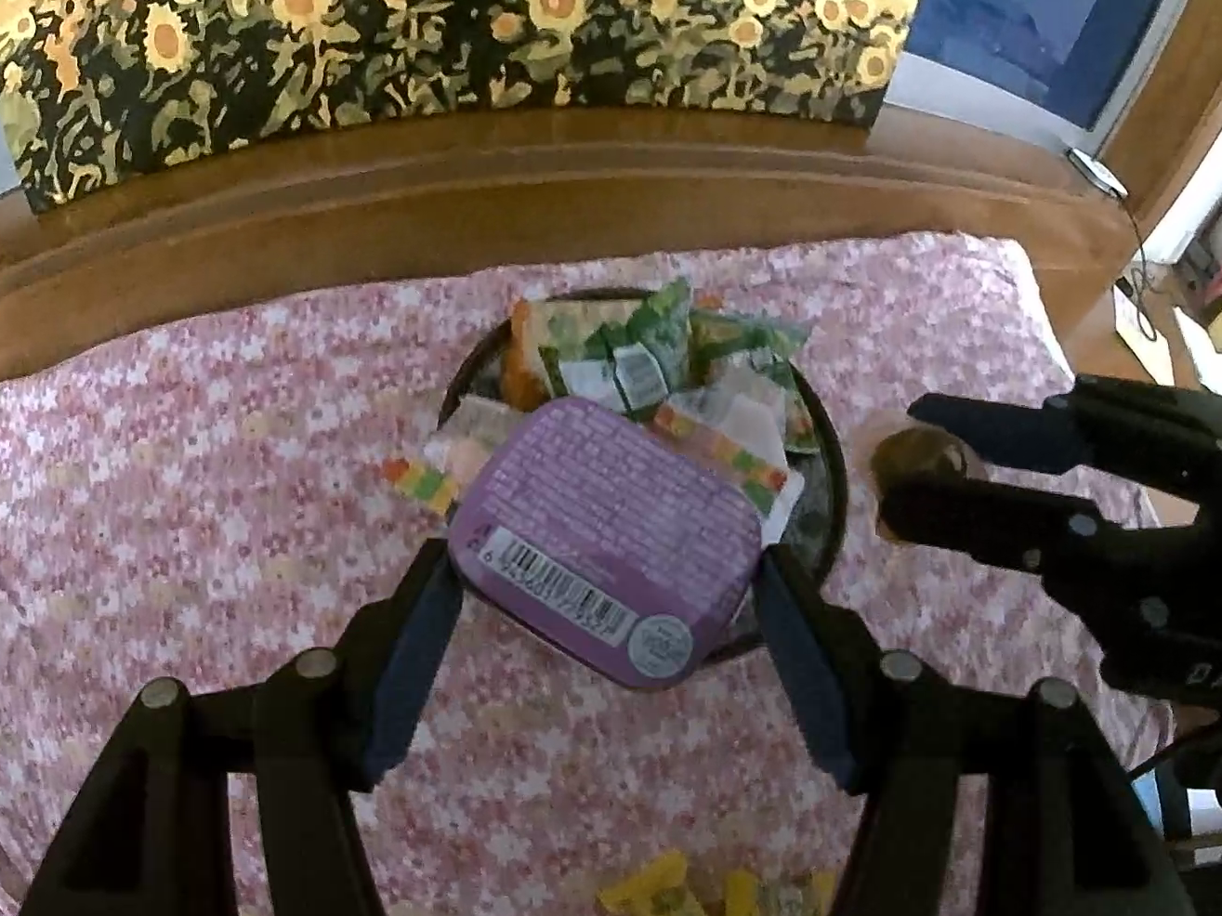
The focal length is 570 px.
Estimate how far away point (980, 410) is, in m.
0.139
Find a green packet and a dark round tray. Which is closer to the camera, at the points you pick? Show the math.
Green packet: at (629, 367), depth ≈ 20.1 cm
Dark round tray: at (815, 530), depth ≈ 23.0 cm
Comparison: 20.1 < 23.0
Closer: green packet
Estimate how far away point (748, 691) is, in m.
0.193
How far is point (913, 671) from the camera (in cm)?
7.0
